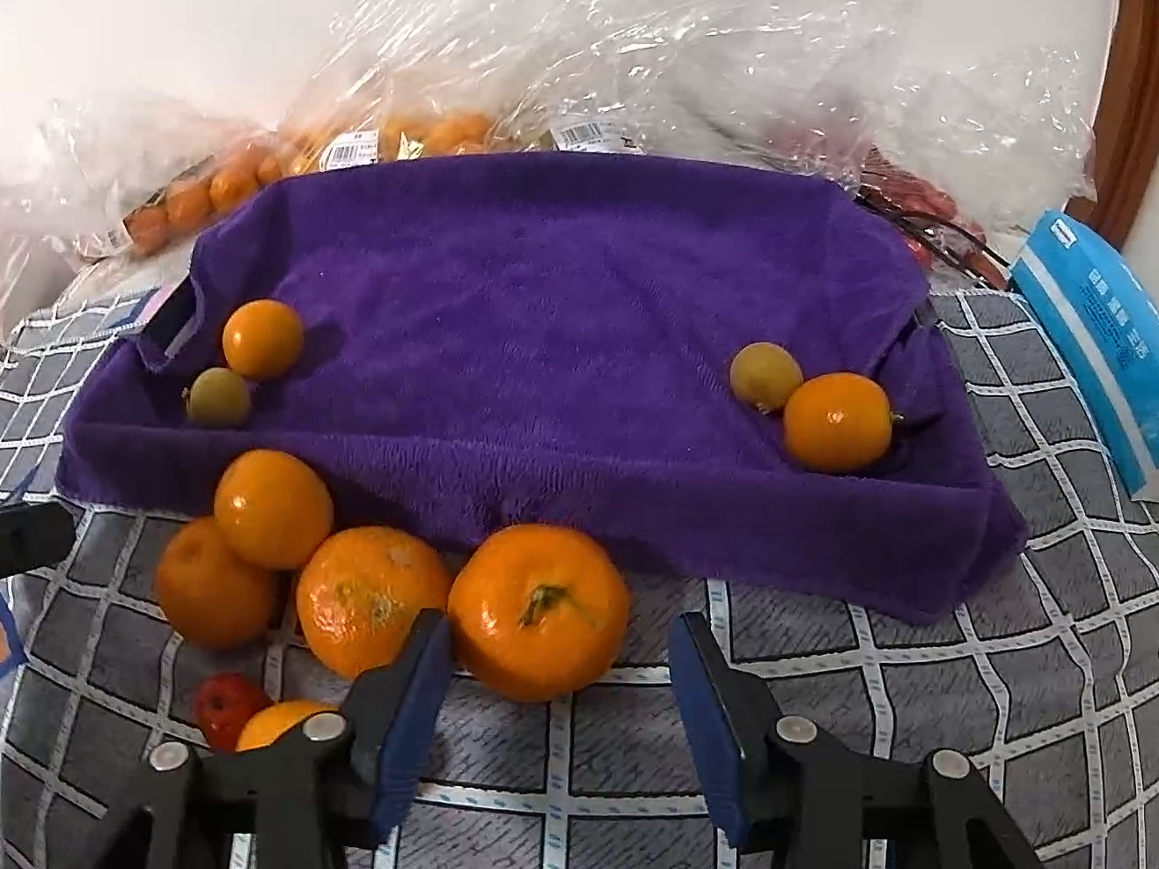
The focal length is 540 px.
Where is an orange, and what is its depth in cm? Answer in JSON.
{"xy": [539, 605], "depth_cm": 11.3}
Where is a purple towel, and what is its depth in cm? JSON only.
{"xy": [524, 331], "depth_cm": 20.9}
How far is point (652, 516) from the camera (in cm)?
13.5
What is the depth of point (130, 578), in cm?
15.3
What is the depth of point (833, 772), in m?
0.064
